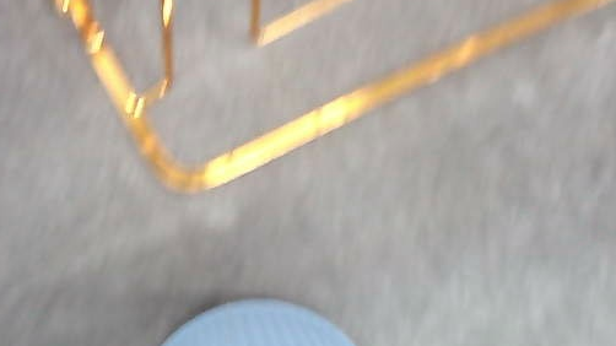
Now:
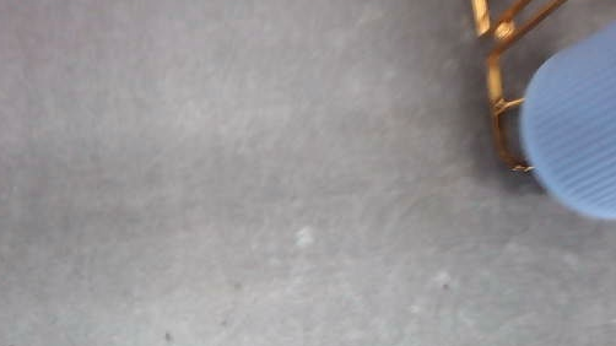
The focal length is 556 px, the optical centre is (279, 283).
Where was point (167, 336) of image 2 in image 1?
out of view
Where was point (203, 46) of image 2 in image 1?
out of view
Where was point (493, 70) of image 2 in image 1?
[104, 55]
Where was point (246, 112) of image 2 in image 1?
out of view
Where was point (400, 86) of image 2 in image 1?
out of view
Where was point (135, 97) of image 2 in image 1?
out of view
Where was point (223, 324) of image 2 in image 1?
out of view
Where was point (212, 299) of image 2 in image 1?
out of view
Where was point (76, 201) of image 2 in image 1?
out of view
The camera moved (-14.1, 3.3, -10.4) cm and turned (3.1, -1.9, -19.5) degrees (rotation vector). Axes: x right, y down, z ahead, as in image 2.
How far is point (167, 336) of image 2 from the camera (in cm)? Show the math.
Same point in image 1: out of view, so can't triangulate
Depth ~ 27.6 cm
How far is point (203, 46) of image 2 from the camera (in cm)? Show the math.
Same point in image 1: out of view, so can't triangulate
Depth ~ 28.7 cm
